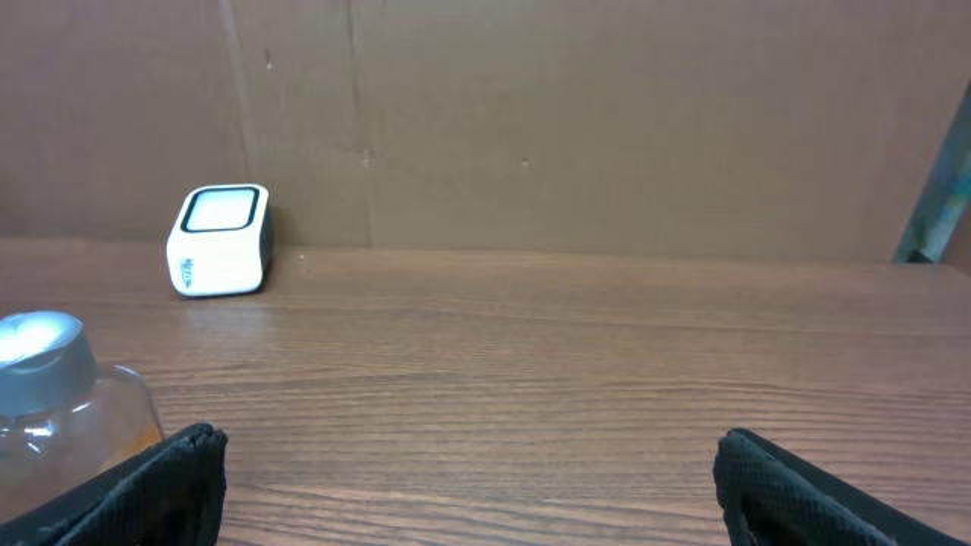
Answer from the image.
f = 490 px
Input: Give the lateral move that would center the gripper on the bottle. Give it in centimeters.
Output: Maybe 14.4 cm to the left.
Input: Question for the scene: gripper goes 9 cm ahead in its facing direction — is the bottle still beyond it? Answer yes or no.
Output: No
